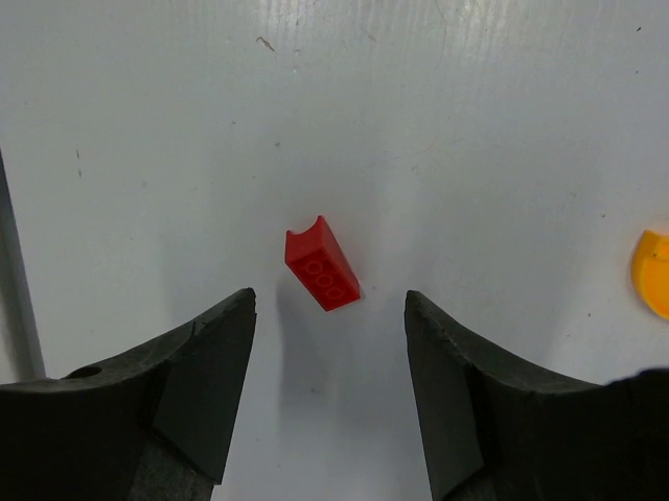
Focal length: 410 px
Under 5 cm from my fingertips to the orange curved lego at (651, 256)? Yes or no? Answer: No
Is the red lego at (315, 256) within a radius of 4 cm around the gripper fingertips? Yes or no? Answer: Yes
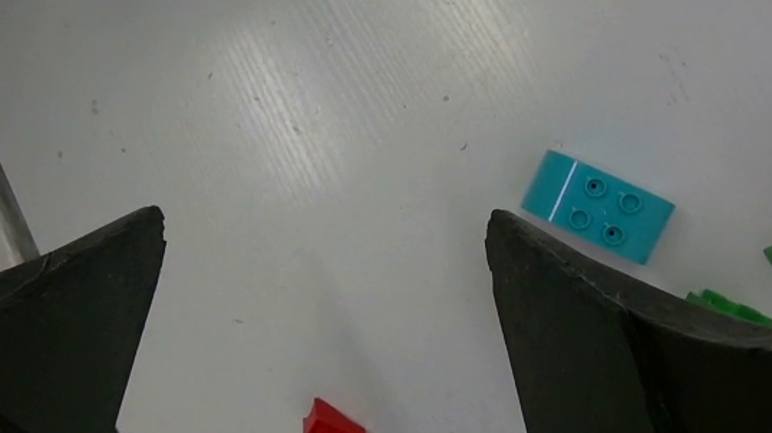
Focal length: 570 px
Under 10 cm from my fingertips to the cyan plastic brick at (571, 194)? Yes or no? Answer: No
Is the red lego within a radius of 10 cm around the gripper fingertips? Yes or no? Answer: No
